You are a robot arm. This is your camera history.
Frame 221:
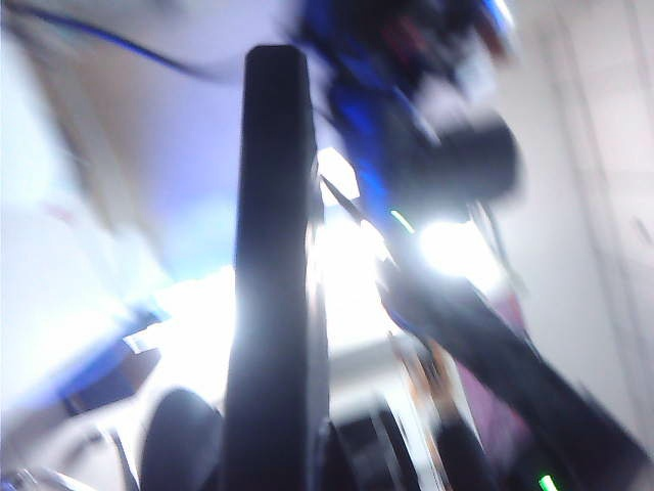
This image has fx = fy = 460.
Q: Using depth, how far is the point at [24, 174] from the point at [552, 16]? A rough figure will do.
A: 318 cm
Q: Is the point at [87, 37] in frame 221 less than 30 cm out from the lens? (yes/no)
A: No
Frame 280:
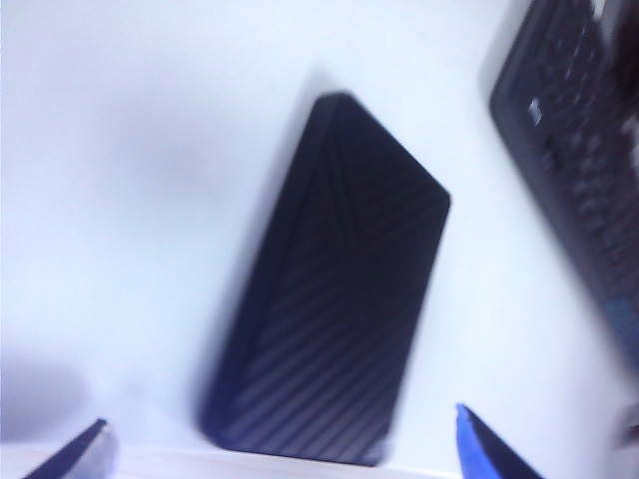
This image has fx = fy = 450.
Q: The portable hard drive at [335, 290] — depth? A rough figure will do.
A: 15 cm
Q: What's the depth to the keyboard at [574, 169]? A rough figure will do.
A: 28 cm
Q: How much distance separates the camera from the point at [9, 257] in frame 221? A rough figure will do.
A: 38 cm
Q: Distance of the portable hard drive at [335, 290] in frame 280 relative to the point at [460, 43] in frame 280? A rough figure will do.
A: 15 cm
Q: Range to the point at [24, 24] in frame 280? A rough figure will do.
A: 10 cm
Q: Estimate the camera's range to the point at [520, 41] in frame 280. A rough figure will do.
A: 24 cm
